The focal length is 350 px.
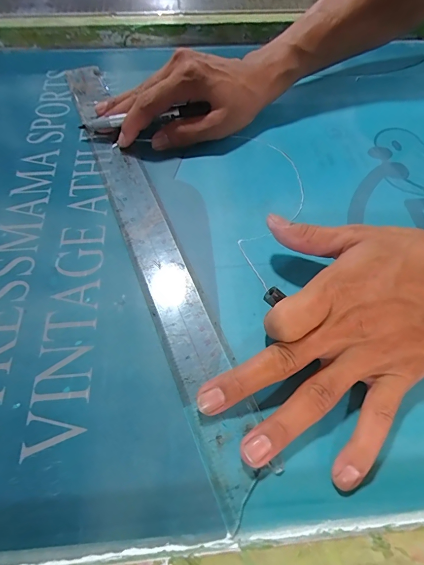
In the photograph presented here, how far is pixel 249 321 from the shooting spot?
24.4 cm

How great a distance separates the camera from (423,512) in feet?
0.600

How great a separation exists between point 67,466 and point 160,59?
1.485 feet

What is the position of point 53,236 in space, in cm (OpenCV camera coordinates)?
(-12.6, -3.7, 28.2)

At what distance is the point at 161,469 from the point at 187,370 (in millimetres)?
56

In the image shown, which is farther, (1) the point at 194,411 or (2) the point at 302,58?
(2) the point at 302,58

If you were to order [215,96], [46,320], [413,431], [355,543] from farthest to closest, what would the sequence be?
[215,96], [46,320], [413,431], [355,543]

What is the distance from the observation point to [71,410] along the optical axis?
0.209 meters

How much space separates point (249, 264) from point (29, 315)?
0.528 ft

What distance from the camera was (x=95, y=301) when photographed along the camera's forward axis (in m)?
0.250

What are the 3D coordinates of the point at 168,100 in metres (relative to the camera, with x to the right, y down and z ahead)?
(-0.038, -0.159, 0.308)

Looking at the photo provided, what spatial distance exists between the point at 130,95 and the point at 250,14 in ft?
0.740

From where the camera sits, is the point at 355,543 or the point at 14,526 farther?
the point at 14,526

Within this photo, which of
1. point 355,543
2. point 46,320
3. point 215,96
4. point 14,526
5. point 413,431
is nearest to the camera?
point 355,543

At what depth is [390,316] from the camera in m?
0.203

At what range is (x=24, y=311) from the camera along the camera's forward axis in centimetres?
24.5

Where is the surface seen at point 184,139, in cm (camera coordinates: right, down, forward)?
(-2.6, -13.4, 32.9)

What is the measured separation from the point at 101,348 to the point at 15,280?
0.290 ft

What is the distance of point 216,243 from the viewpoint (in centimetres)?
28.0

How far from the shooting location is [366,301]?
0.205 m

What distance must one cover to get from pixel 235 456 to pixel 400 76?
0.460 meters

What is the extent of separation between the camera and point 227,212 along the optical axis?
0.986 feet

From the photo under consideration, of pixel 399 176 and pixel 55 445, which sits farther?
pixel 399 176
